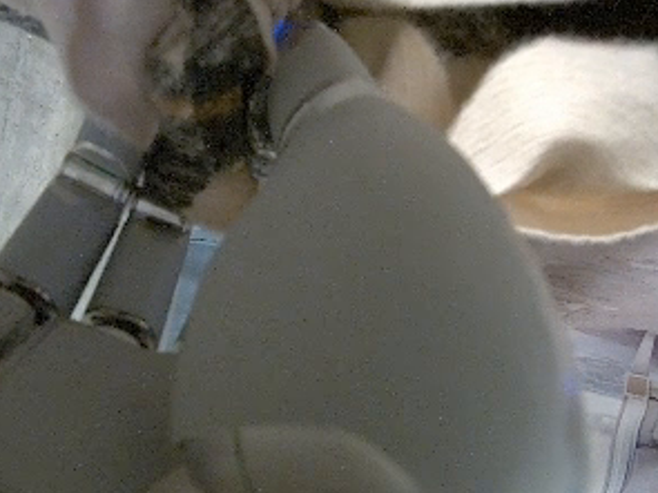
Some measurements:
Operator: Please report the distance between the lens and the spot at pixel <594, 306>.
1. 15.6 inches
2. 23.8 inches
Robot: 2
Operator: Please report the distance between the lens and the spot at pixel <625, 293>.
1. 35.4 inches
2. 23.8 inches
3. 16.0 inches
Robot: 2
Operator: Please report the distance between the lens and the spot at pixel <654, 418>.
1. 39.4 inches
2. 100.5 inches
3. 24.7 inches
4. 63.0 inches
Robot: 3
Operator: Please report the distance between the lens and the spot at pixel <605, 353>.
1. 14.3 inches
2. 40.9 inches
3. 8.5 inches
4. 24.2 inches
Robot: 4
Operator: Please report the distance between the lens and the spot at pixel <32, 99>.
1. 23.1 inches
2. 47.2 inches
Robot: 1
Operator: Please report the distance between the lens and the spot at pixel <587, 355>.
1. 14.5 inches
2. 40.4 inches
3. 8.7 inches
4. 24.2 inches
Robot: 4
